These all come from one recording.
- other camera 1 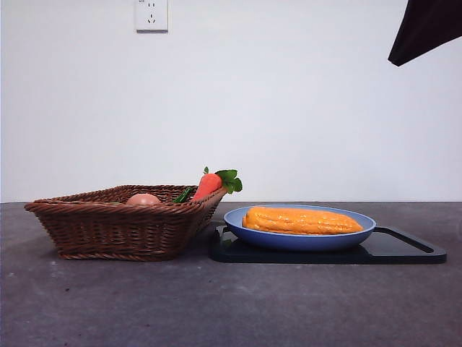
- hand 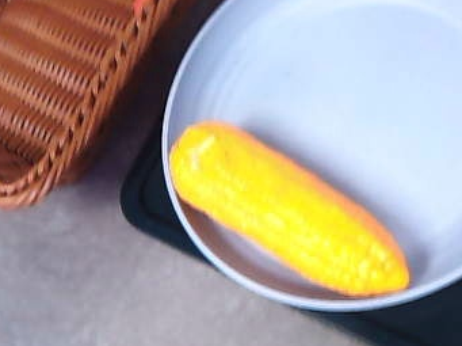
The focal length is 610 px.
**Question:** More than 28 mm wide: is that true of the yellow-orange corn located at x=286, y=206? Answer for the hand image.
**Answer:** Yes.

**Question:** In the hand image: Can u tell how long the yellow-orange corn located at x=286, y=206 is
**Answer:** 135 mm.

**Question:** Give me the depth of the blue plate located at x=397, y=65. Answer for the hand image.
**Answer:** 330 mm.

